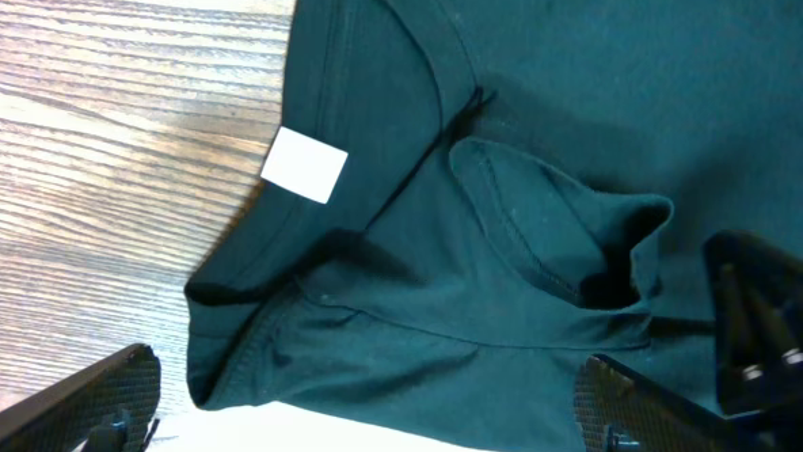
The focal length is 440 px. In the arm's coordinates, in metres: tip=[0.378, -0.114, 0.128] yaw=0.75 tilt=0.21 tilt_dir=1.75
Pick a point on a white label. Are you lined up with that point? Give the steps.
White label: pixel (304, 163)
Going straight down, the gripper lands at: (339, 206)
Error right in the image ≈ -0.016 m
Error up in the image ≈ 0.022 m
Image right, in the arm's axes = (cos(yaw), sin(yaw)) = (cos(0.75), sin(0.75)) = (0.732, 0.682)
Image up, in the arm's axes = (-sin(yaw), cos(yaw)) = (-0.682, 0.732)
Move = error right × image right + error up × image up = -0.016 × (0.732, 0.682) + 0.022 × (-0.682, 0.732) = (-0.027, 0.005) m
Goal = tip + move = (0.378, -0.114) + (-0.027, 0.005) = (0.351, -0.109) m
Length of the move = √((-0.027)² + 0.005²) = 0.027 m
Lined up (within 0.02 m)? 0.027 ≥ 0.02, so no
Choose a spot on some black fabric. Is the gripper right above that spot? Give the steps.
Black fabric: pixel (406, 307)
Going straight down, the gripper lands at: (339, 206)
Error right in the image ≈ 0.036 m
Error up in the image ≈ -0.055 m
Image right, in the arm's axes = (cos(yaw), sin(yaw)) = (cos(0.75), sin(0.75)) = (0.732, 0.682)
Image up, in the arm's axes = (-sin(yaw), cos(yaw)) = (-0.682, 0.732)
Move = error right × image right + error up × image up = 0.036 × (0.732, 0.682) + (-0.055) × (-0.682, 0.732) = (0.064, -0.016) m
Goal = tip + move = (0.378, -0.114) + (0.064, -0.016) = (0.442, -0.130) m
Length of the move = √(0.064² + (-0.016)²) = 0.066 m
Lined up (within 0.02 m)? 0.066 ≥ 0.02, so no
